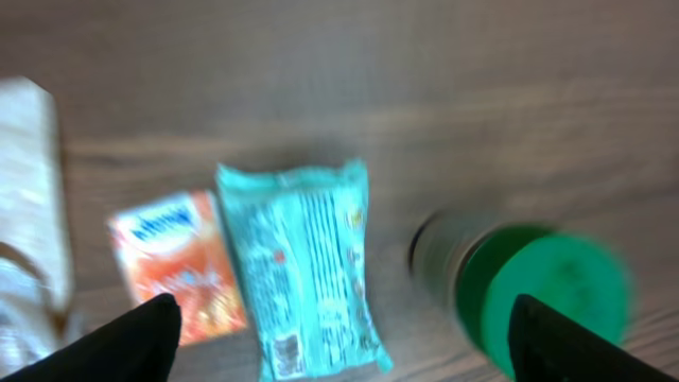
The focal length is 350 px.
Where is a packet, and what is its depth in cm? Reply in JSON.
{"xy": [295, 210], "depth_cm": 16.9}
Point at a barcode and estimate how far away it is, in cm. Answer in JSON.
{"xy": [289, 365], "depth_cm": 18.9}
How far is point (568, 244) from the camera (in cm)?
13.5
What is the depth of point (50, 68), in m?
0.178
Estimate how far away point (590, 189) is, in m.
0.226
